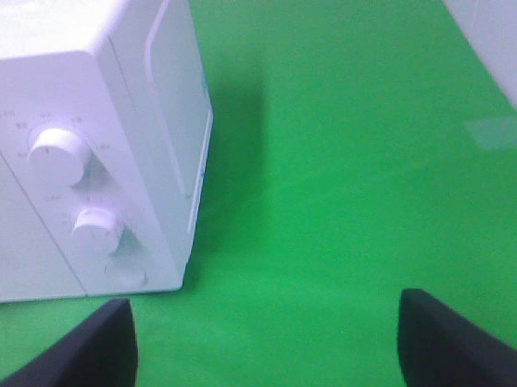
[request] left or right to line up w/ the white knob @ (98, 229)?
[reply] left
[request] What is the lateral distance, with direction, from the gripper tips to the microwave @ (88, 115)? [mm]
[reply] left 108 millimeters
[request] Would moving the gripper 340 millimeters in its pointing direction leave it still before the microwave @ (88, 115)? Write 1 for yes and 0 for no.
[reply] 0
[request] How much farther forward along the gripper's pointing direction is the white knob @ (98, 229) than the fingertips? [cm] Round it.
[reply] 23 centimeters
